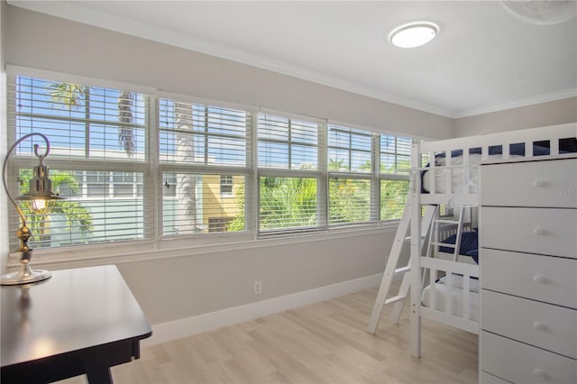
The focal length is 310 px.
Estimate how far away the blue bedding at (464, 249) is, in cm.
247.3
